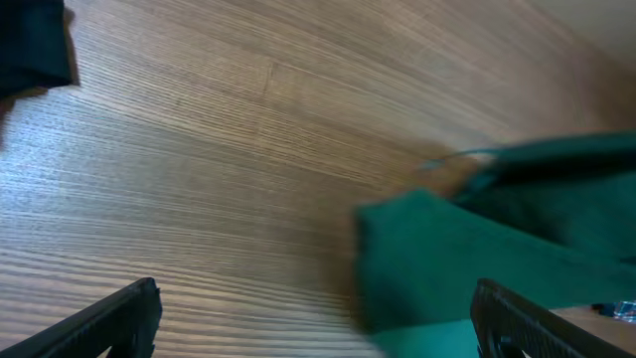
Left or right of the gripper: the dark cloth near (34, 55)? Tell me briefly. -> Hmm, left.
For the gripper to line up with the dark cloth near (34, 55), what vertical move in the tool frame is needed? Round it. Tell me briefly. -> Roughly 5 cm up.
Does the TCP fall short of the dark cloth near (34, 55) after 41 cm along its heading? -> nope
